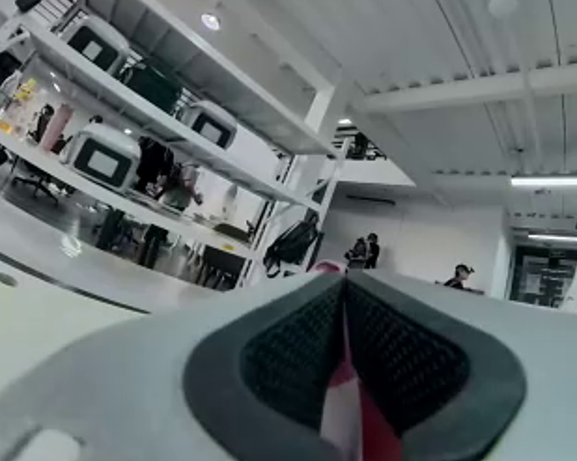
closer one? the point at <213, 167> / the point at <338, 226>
Pretty sure it's the point at <213, 167>.
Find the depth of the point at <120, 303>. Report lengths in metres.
That's 1.21 m.
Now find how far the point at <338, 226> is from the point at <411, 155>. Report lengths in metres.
Best guess: 2.90 m.
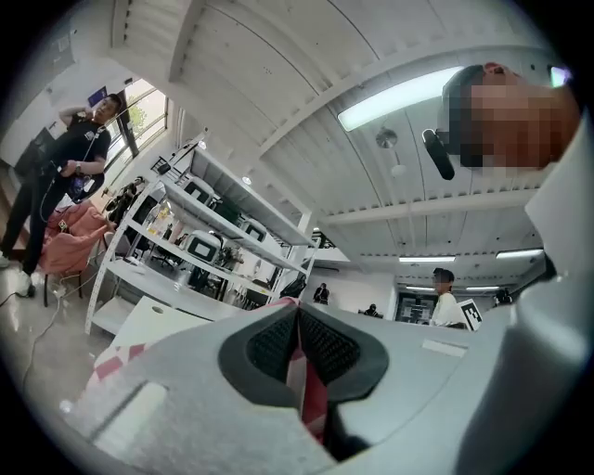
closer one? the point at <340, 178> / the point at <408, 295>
Pretty sure it's the point at <340, 178>.
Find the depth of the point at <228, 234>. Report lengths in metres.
That's 1.63 m.
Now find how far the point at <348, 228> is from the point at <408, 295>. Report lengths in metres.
Best guess: 4.89 m.
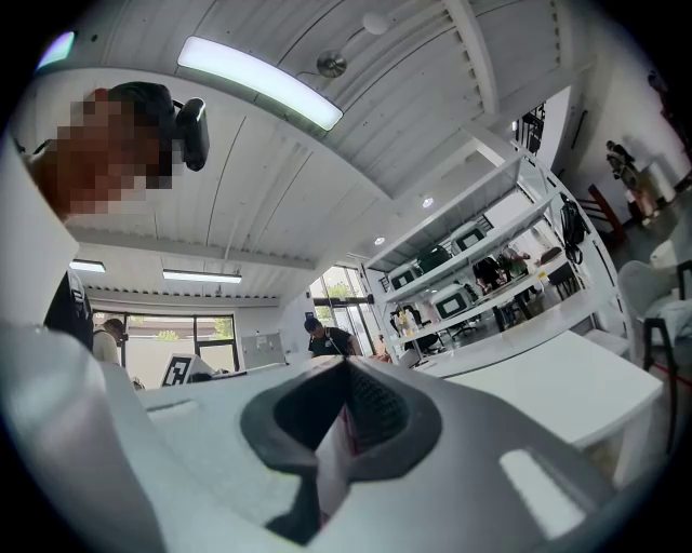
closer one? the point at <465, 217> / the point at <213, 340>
Pretty sure it's the point at <465, 217>.
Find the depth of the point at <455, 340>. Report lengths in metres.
That's 3.39 m.
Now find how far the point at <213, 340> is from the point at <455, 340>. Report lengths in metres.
Best guess: 5.77 m.
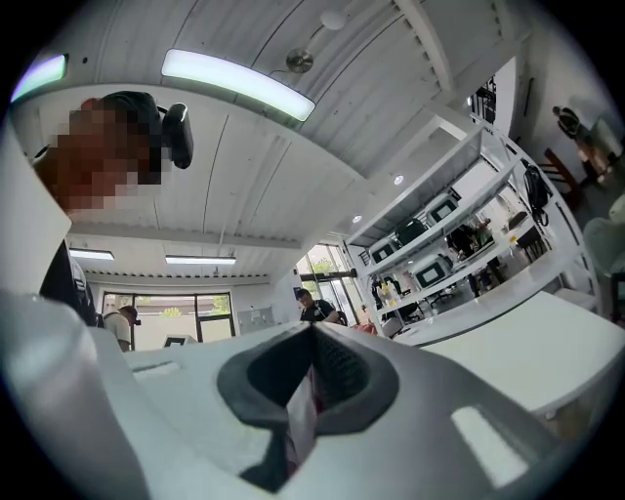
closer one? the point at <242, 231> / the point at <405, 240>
Pretty sure it's the point at <405, 240>.
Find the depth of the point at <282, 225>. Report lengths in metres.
That's 2.73 m.
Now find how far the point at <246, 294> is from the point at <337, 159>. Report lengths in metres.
Best guess: 3.99 m.
